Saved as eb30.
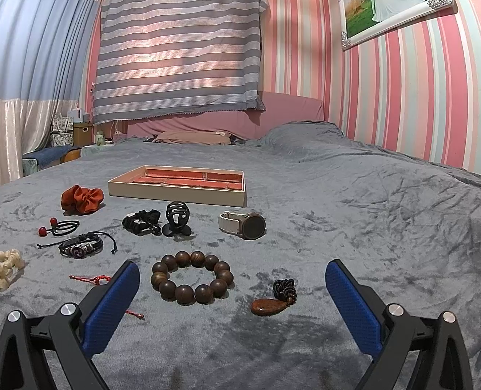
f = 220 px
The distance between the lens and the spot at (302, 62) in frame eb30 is 207 cm.
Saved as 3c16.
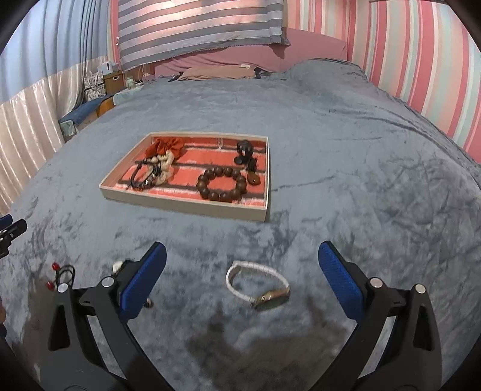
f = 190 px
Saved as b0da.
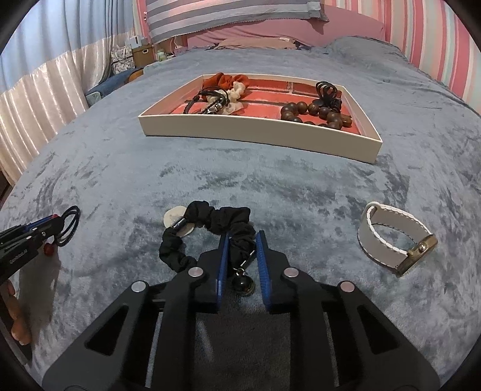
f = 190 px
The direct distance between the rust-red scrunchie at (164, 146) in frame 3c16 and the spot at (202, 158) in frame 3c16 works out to 10 cm.
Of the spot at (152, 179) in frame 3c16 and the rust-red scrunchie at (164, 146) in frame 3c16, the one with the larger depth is the rust-red scrunchie at (164, 146) in frame 3c16.
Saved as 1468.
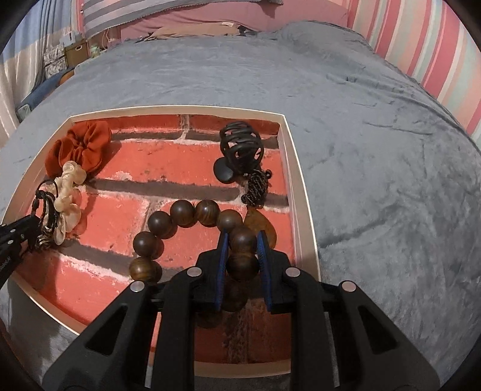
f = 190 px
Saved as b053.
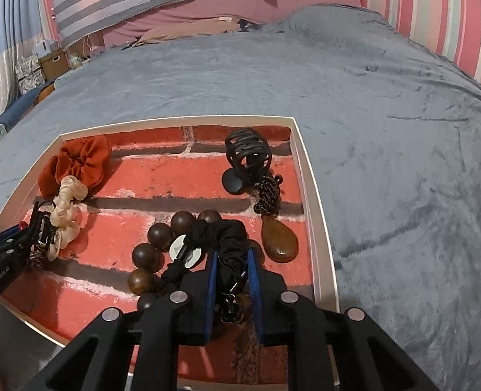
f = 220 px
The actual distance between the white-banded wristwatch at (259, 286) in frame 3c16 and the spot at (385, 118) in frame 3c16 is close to 62 cm.
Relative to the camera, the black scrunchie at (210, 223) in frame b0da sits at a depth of 14 cm.
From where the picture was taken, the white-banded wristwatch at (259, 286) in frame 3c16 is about 22 cm away.
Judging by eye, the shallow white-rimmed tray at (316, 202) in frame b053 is 15 cm from the camera.
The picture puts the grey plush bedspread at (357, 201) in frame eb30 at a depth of 50 cm.
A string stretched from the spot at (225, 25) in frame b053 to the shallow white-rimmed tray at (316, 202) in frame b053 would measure 146 cm.
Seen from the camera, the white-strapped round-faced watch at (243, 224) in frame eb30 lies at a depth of 35 cm.
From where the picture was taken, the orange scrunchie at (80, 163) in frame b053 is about 19 cm away.
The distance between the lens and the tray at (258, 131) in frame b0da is 20 cm.
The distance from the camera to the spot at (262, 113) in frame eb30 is 209 cm.
